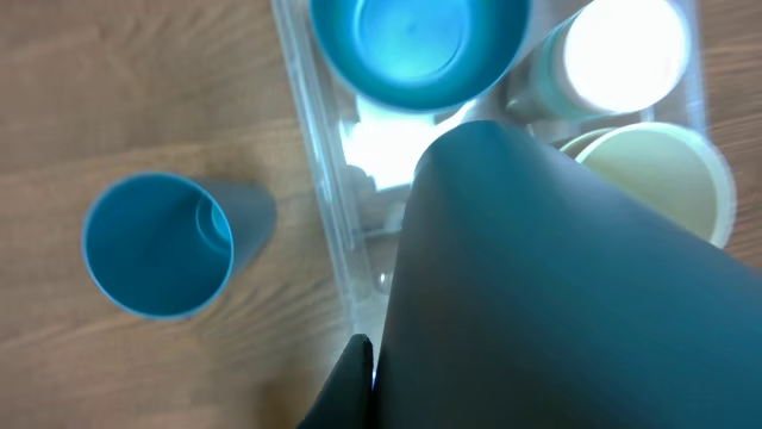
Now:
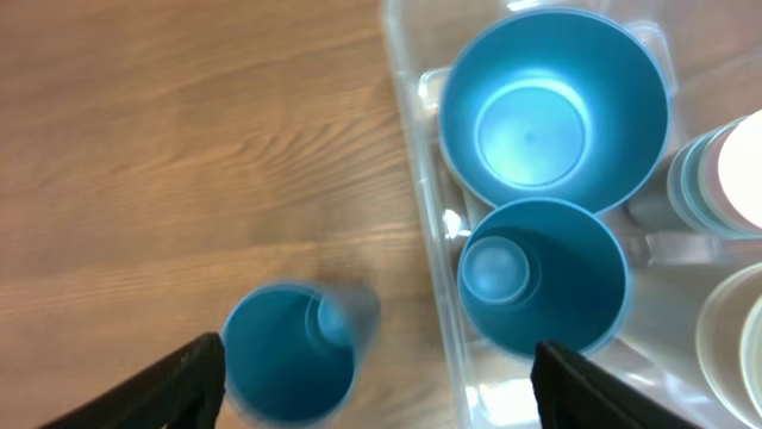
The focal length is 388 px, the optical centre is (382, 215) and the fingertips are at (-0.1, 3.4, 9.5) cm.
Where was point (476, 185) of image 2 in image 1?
[357, 81]
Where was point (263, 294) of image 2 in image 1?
[131, 187]
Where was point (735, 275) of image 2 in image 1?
[570, 143]
